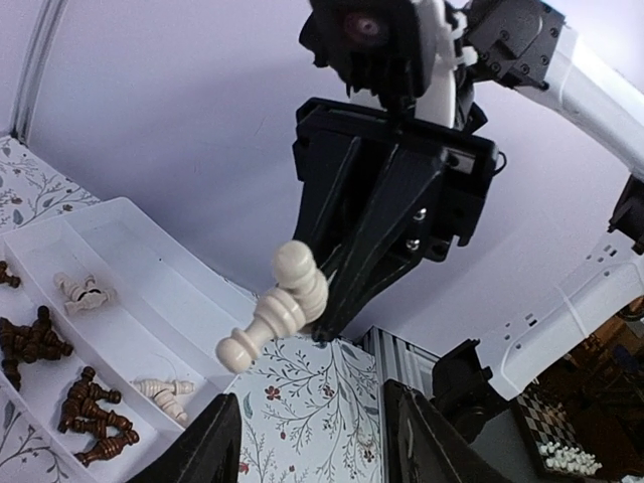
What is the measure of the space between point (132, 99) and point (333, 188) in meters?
0.444

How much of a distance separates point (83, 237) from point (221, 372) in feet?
0.759

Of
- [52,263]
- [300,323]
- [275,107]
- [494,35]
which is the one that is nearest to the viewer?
[300,323]

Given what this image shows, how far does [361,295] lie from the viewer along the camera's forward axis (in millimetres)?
137

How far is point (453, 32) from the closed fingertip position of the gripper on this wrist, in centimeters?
13.4

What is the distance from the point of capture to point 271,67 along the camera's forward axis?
15.84 inches

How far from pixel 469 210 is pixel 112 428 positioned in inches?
11.41

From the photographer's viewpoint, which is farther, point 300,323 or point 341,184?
point 341,184

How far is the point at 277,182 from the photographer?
46.3 cm

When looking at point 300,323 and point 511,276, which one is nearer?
point 300,323

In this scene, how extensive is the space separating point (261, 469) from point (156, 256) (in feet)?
0.920

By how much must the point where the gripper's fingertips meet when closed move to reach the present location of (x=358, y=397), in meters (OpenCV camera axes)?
(0.049, 0.151, 0.304)

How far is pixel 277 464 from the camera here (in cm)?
26.6

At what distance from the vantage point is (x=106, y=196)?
0.486 m

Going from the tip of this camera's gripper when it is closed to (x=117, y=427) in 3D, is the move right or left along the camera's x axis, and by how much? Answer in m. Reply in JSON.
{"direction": "left", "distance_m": 0.158}

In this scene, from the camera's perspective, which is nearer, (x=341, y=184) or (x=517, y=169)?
(x=341, y=184)

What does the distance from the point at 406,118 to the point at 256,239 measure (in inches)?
14.99

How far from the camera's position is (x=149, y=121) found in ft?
1.437

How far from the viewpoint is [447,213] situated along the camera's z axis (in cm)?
15.3

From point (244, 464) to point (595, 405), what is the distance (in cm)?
324.1

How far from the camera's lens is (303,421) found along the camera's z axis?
325mm

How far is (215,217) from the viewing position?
0.487 metres

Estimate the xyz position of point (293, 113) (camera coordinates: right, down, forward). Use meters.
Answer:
(-0.033, -0.159, 0.423)

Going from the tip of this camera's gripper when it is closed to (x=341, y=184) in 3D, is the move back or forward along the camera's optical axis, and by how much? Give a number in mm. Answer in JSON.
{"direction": "forward", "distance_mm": 41}

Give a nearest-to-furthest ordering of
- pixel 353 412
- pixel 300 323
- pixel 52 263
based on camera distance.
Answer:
pixel 300 323
pixel 52 263
pixel 353 412

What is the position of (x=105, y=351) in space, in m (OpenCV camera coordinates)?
(-0.195, 0.105, 0.259)

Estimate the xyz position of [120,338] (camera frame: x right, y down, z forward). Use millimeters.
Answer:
(-190, 98, 281)
